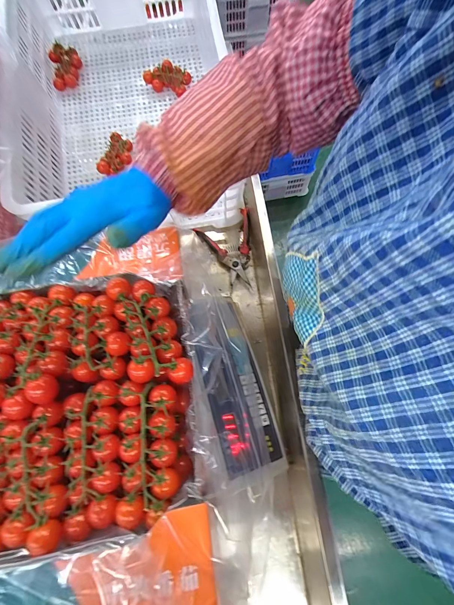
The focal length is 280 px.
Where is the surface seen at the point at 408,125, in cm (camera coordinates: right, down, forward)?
(10.1, -9.8, 15.6)

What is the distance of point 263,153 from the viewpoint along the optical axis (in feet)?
1.01

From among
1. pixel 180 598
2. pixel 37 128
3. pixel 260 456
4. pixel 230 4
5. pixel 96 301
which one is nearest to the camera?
pixel 180 598

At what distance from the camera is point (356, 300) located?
0.17 meters

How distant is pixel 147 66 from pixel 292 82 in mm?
690

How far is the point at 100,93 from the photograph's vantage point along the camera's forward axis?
0.70m

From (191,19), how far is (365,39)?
80.2 cm

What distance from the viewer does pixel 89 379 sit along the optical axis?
1.028 ft

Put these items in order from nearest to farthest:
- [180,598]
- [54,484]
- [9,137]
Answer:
[180,598], [54,484], [9,137]

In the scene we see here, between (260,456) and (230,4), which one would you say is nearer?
(260,456)

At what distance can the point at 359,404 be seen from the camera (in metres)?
0.16

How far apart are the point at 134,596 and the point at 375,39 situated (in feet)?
1.51

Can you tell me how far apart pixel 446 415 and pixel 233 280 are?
46.1 cm

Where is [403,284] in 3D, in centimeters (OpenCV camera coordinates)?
(8.3, -0.8, 13.2)

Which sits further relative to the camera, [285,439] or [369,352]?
[285,439]

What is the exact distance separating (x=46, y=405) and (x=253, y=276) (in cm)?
40.7

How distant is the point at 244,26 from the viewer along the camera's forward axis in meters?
1.50

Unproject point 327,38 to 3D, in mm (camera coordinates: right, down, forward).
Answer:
(83, -218, 233)

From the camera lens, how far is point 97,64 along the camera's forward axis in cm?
71.9

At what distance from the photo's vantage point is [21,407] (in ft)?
0.95

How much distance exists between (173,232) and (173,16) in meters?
0.78

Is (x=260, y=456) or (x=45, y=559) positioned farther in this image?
(x=260, y=456)

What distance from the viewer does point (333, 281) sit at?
172 millimetres
